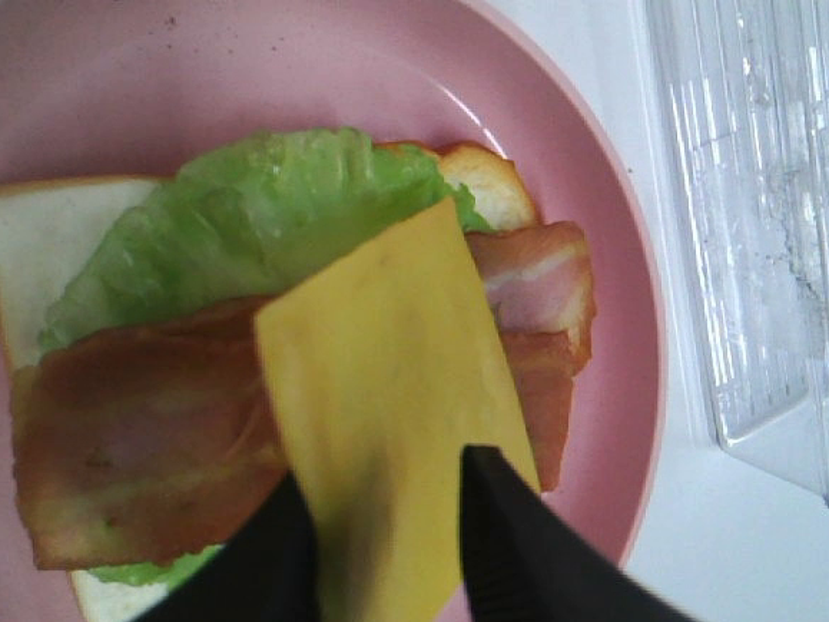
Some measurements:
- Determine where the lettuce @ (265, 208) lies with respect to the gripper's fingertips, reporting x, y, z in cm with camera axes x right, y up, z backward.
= (-2.7, 5.3, -2.6)
